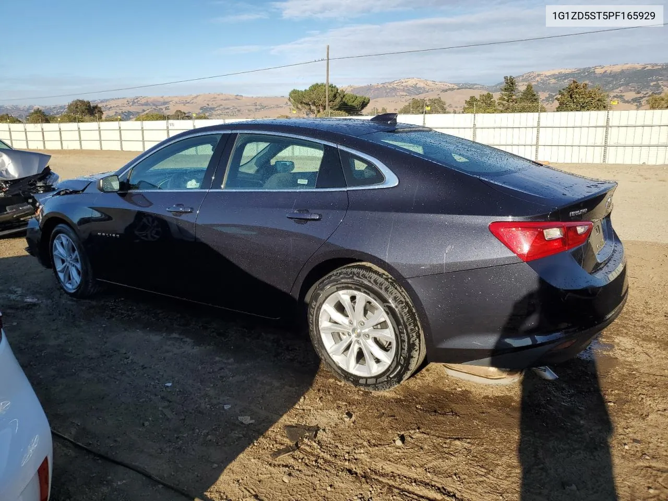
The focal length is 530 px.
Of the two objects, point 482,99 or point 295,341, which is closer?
point 295,341

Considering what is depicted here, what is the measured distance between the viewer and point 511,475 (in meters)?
2.58

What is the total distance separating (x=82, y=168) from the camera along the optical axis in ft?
69.8

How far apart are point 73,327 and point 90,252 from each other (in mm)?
722

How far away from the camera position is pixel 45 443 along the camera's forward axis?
2.00m

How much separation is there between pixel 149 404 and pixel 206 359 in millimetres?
649

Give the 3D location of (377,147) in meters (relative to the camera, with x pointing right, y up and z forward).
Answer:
(0.28, 0.65, 3.38)

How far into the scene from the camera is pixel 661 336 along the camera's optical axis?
13.5 ft

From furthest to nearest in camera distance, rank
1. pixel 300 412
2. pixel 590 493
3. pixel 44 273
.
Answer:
pixel 44 273, pixel 300 412, pixel 590 493

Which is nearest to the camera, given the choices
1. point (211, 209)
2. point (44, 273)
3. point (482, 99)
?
point (211, 209)

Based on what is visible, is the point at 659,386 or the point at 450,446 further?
the point at 659,386

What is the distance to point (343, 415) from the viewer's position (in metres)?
3.13

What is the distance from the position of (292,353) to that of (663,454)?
2355 millimetres

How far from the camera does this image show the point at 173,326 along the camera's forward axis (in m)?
4.44

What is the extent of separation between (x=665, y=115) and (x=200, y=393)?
2405 cm

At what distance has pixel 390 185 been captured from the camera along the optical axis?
3207mm

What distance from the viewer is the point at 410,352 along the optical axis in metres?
3.12

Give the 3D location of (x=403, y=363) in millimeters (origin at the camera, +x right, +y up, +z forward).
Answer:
(410, -666, 3150)

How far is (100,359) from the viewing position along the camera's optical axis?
152 inches

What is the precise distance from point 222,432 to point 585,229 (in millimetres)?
2288

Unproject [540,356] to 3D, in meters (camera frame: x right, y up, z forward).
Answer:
(1.10, -0.57, 2.85)

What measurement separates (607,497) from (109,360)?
126 inches

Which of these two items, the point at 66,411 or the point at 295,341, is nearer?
the point at 66,411
